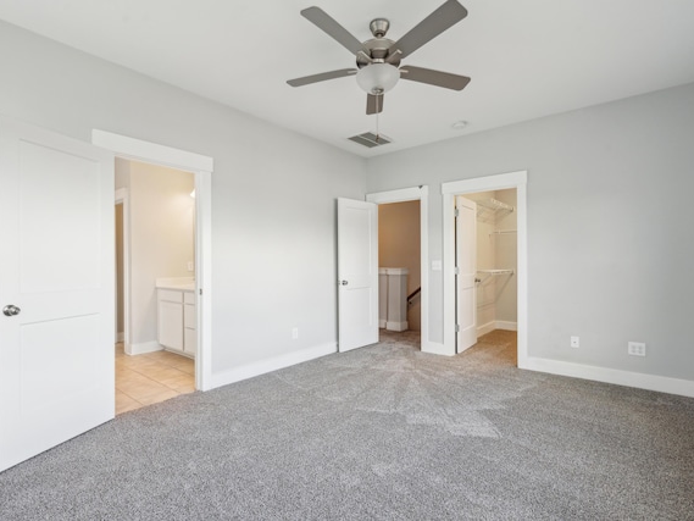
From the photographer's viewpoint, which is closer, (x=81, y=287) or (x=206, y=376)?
(x=81, y=287)

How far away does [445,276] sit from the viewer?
15.3 feet

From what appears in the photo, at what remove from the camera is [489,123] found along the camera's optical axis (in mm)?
4128

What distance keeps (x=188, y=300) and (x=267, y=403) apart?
6.02 ft

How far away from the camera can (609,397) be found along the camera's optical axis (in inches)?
128

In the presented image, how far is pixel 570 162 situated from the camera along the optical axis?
12.6 ft

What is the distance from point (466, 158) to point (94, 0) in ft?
12.4

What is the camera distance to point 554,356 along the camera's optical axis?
3.92m

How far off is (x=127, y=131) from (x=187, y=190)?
242cm

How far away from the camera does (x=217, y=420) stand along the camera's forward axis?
107 inches

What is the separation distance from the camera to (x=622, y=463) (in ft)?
7.22

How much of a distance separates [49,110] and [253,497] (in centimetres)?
280

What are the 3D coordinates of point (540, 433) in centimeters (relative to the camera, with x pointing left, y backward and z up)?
(-133, -256, -119)

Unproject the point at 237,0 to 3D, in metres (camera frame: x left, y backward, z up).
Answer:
(0.65, -2.14, 1.53)

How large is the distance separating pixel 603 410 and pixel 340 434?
6.94 ft

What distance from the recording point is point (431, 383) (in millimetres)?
3584

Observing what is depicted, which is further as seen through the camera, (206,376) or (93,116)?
(206,376)

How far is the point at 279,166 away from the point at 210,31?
1772 mm

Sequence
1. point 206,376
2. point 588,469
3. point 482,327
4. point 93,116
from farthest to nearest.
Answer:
point 482,327 > point 206,376 > point 93,116 > point 588,469

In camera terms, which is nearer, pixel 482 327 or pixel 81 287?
pixel 81 287

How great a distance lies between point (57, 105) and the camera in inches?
98.1

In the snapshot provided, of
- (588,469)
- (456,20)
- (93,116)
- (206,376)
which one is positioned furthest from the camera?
(206,376)

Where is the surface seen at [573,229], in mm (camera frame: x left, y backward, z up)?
(-2312, -3812, 310)
